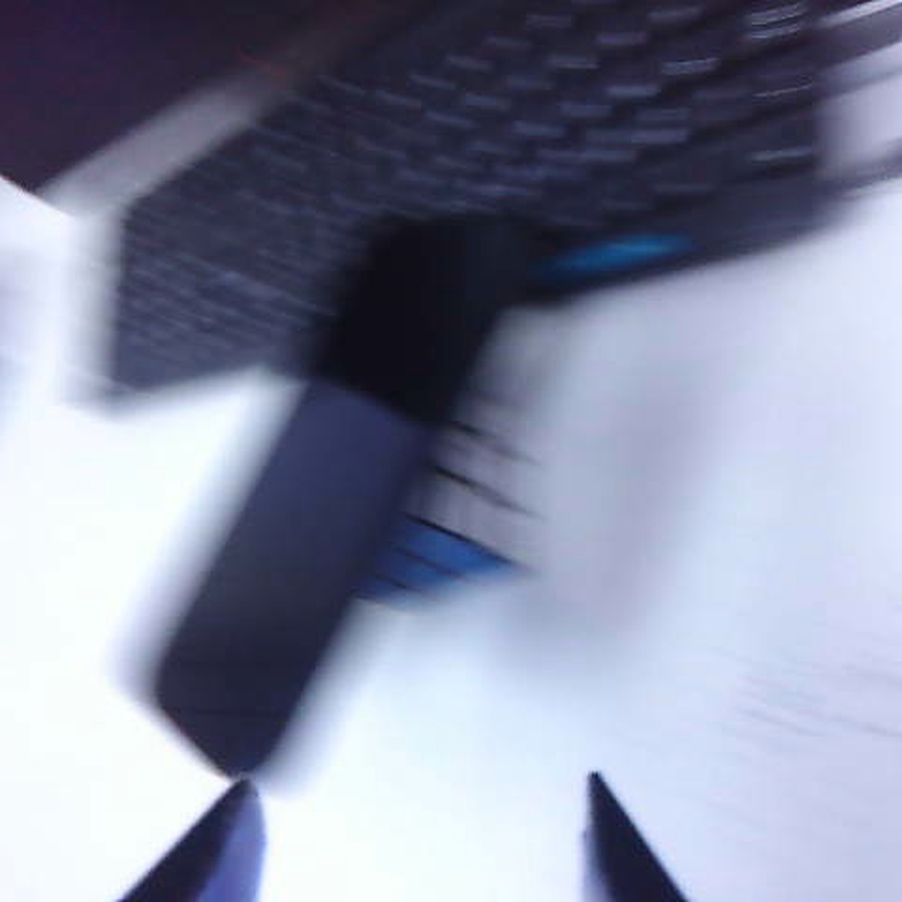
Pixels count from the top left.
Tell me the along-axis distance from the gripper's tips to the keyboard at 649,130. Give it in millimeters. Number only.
226

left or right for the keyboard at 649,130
right

